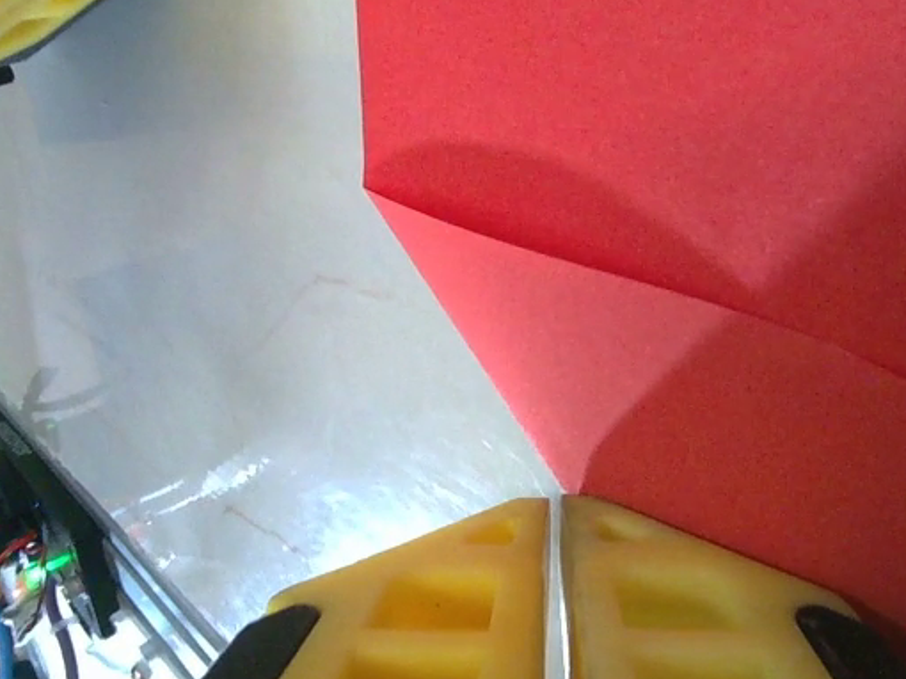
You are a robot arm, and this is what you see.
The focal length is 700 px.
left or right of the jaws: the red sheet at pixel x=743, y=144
From what I can see, right.

